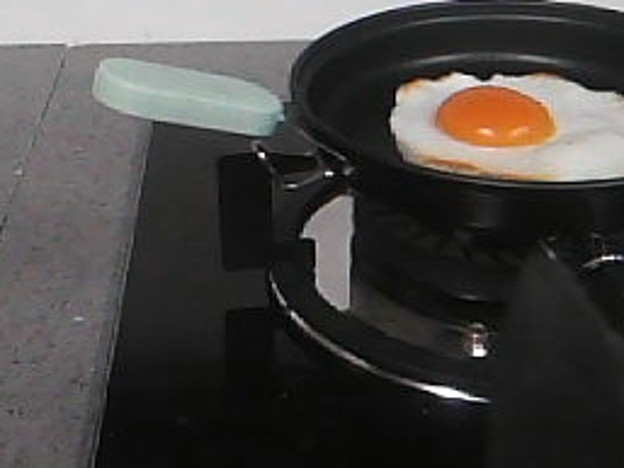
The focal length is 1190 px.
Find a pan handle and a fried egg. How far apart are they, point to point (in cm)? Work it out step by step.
Pan handle: at (144, 90), depth: about 37.1 cm
Fried egg: at (542, 127), depth: about 43.4 cm
Difference across the image: about 14.2 cm
Depth difference = 43.4 - 37.1 = 6.3 cm
Distance = sqrt(difference across the image^2 + depth difference^2) = sqrt(14.2^2 + 6.3^2) = 15.5 cm
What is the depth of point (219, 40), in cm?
74.4
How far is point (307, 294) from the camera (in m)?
0.451
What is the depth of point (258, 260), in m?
0.464
